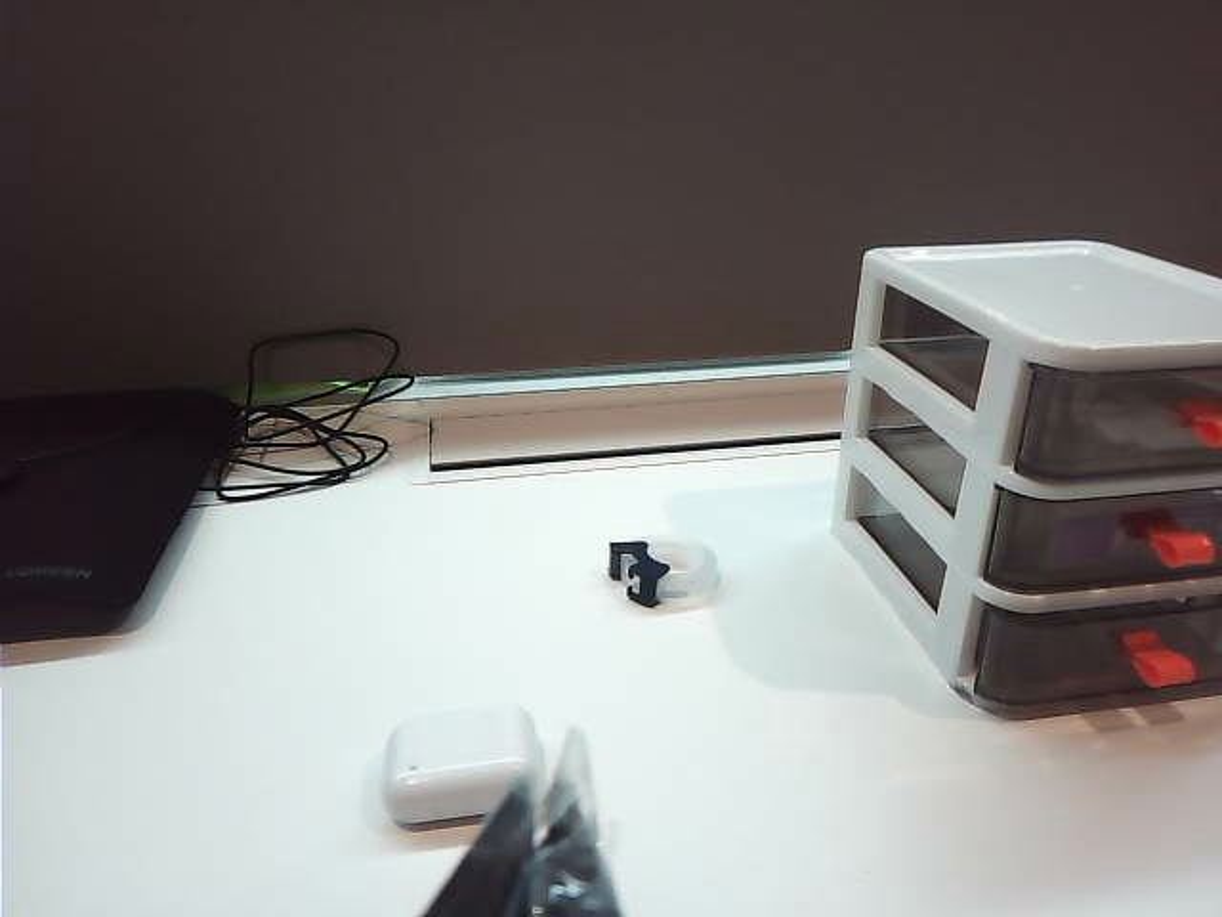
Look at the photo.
- Please estimate how far the drawer at (1108, 426) lies from the white case at (461, 767).
- 10.2 in
- Could you tell me whether the white case at (461, 767) would fit into a gap 3.9 in wide?
- Yes
- Range to the drawer at (1108, 426)?
- 12.2 in
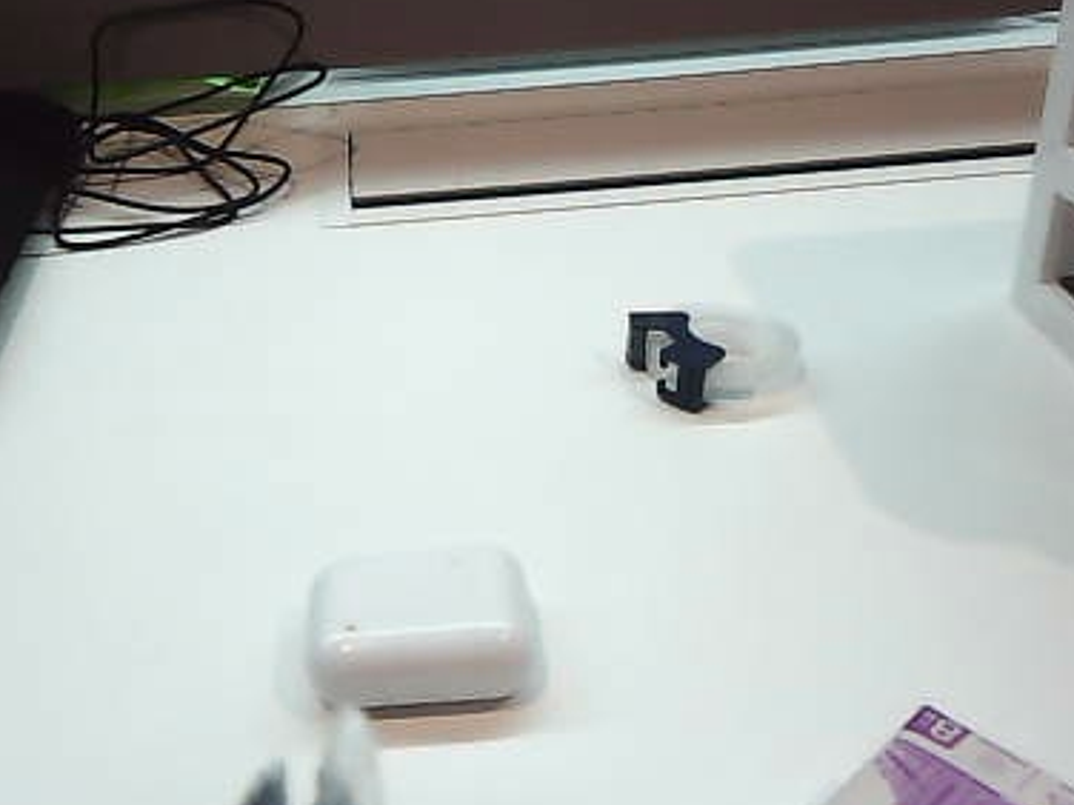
- Please estimate how far the small dark clip at (704, 358) lies from the white oblong case at (424, 629).
- 6.0 in
- Could you tell me whether the white oblong case at (424, 629) would fit into a gap 2.4 in wide?
- Yes
- Range to the white oblong case at (424, 629)?
- 12.1 in
